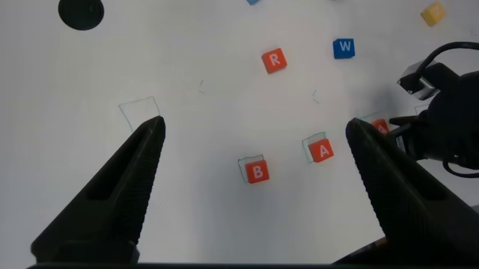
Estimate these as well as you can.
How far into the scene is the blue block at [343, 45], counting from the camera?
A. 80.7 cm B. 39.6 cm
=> B. 39.6 cm
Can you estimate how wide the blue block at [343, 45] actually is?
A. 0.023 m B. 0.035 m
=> B. 0.035 m
